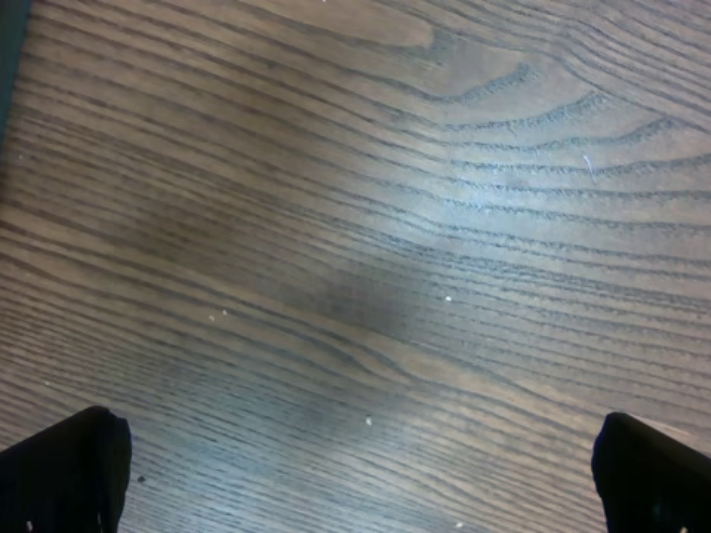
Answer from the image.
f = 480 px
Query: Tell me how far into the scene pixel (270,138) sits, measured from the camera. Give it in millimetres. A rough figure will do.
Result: 190 mm.
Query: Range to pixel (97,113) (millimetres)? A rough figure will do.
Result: 187 mm.
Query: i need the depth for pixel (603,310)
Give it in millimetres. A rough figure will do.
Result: 202 mm.
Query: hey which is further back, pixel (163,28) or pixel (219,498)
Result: Pixel (219,498).
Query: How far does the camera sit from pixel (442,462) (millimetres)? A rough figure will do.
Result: 211 mm.
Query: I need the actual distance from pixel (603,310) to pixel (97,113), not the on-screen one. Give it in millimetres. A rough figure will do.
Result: 221 mm.
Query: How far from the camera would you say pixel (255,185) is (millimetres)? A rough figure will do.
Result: 192 mm.
